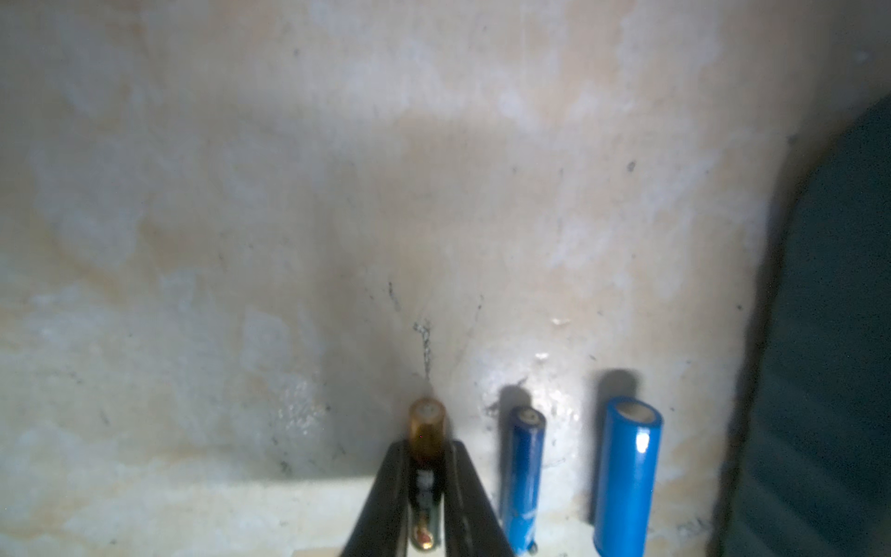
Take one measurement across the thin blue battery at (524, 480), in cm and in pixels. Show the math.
Physical size ≈ 1.0 cm
Edges: (503, 478), (539, 482)
Apparent size = sqrt((539 - 503)^2 + (482 - 478)^2) = 36 px
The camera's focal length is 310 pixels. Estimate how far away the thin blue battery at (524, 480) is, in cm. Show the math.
Distance from the camera = focal length * physical size / apparent size = 310 * 1.0 / 36 = 8.6 cm
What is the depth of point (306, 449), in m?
0.093
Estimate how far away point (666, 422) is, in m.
0.099
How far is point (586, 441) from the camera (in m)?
0.098
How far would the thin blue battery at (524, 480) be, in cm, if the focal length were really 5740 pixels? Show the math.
Distance from the camera = focal length * physical size / apparent size = 5740 * 1.0 / 36 = 159.4 cm
